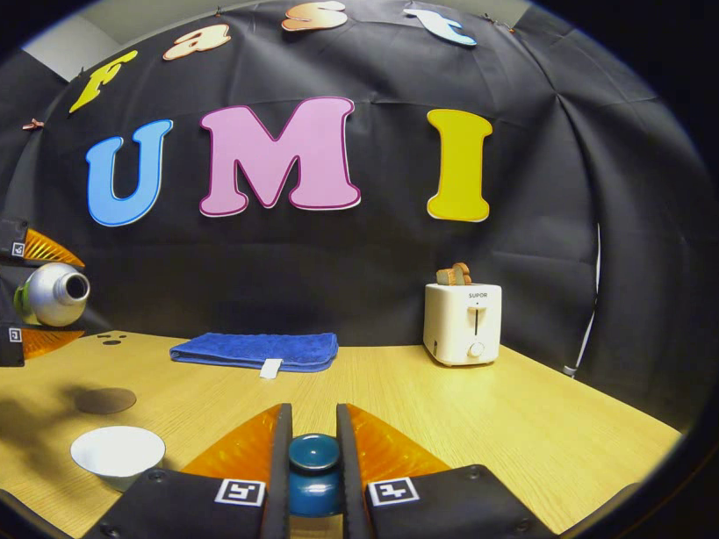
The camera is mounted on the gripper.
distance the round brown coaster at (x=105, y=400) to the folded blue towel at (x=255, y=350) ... 289 mm
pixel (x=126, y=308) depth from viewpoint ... 533 mm
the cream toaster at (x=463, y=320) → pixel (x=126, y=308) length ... 757 mm
